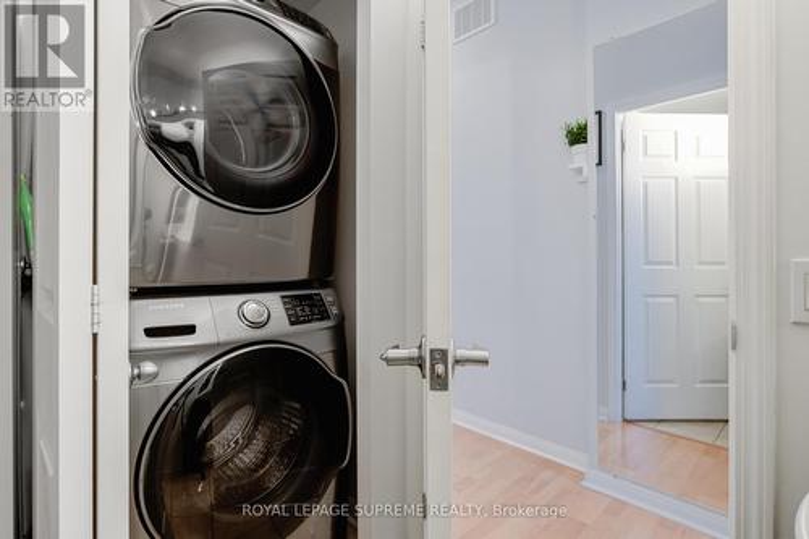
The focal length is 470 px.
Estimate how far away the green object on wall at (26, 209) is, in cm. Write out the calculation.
Endpoints: (25, 177), (29, 251)
Real size ≈ 15.4 cm
Size in pixels = √((29 - 25)² + (251 - 177)²) = 74 px
Depth = focal length × real size / size in pixels = 470 × 15.4 / 74 = 97.8 cm
